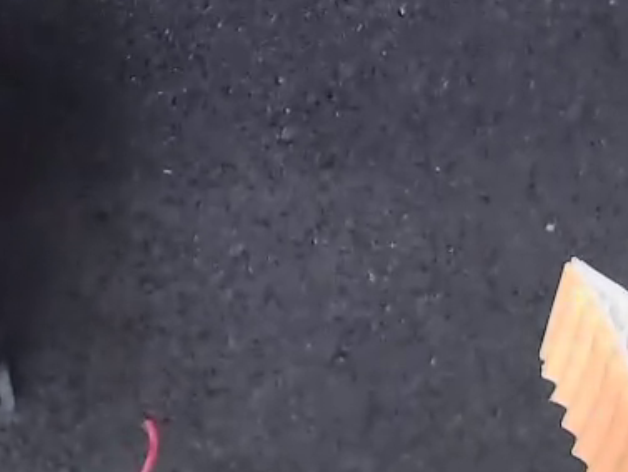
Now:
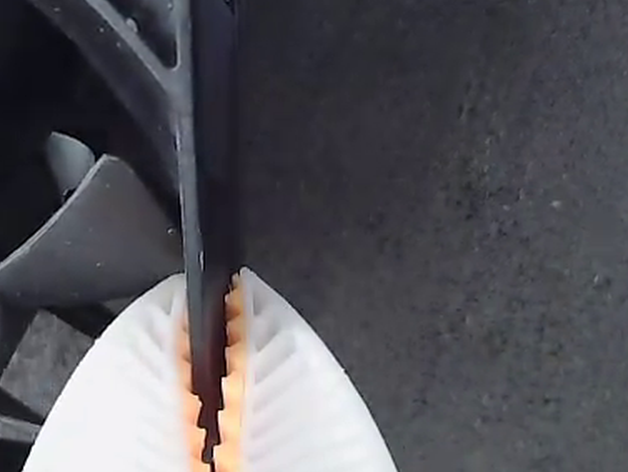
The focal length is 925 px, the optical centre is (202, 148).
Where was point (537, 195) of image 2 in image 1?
[149, 164]
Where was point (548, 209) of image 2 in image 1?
[164, 177]
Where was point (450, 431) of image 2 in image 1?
[120, 426]
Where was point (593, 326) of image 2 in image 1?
[243, 299]
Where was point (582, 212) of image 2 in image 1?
[200, 177]
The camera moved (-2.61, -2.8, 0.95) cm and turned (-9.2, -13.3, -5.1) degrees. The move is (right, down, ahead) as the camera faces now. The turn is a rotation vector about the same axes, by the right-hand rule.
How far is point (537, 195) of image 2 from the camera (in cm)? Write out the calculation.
Match in image 1: (149, 164)
Lens distortion: too large to triangulate
Estimated depth ≈ 13.7 cm
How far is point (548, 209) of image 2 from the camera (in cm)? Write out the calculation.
Match in image 1: (164, 177)
Lens distortion: too large to triangulate
Estimated depth ≈ 13.7 cm
